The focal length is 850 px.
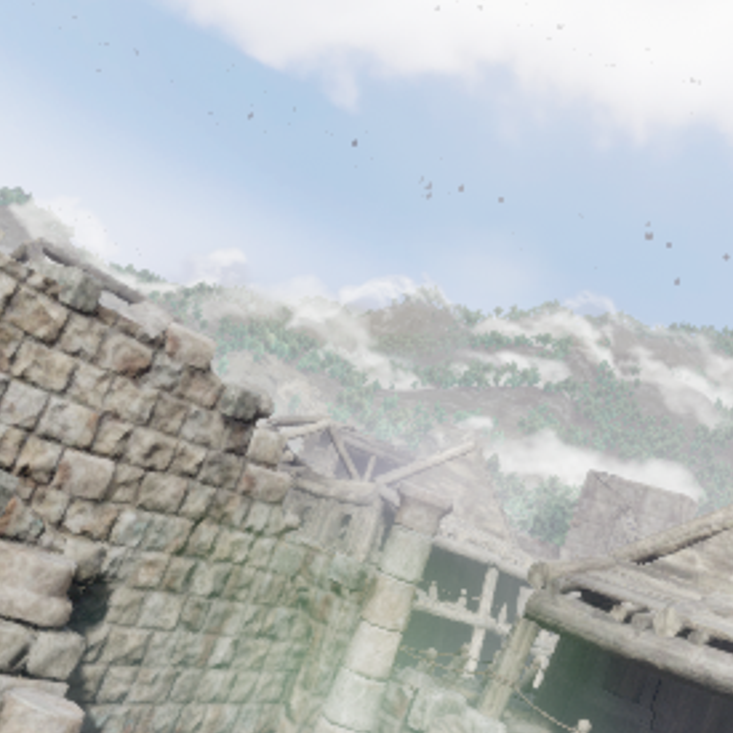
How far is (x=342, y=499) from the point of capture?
101 ft

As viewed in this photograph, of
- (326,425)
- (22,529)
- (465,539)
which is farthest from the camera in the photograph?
(326,425)

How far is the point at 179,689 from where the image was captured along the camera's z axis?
10.3 metres

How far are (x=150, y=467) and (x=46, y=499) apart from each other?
115 centimetres

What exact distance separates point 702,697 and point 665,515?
32326mm

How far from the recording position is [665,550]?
14701 mm

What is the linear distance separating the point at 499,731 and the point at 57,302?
738 cm

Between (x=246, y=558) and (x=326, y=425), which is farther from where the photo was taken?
(x=326, y=425)

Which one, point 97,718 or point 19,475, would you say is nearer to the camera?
point 19,475

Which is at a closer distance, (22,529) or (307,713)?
(22,529)

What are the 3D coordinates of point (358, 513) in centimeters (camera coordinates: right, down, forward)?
(-10, 515, 2973)

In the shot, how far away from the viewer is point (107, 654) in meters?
9.49

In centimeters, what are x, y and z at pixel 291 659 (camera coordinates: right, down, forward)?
(-94, 401, 1176)

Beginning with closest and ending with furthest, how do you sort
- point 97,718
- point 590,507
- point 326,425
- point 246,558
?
point 97,718 < point 246,558 < point 326,425 < point 590,507

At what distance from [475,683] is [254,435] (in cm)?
961

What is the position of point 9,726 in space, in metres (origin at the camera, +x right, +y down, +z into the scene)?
(-2.34, 2.42, 6.03)

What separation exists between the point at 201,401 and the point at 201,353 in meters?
0.56

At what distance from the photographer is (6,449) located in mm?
8404

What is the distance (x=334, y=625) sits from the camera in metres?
11.9

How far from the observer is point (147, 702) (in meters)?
10.0

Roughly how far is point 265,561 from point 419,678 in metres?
2.63

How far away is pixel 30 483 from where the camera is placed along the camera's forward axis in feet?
28.2

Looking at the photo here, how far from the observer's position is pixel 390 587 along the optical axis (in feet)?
29.0
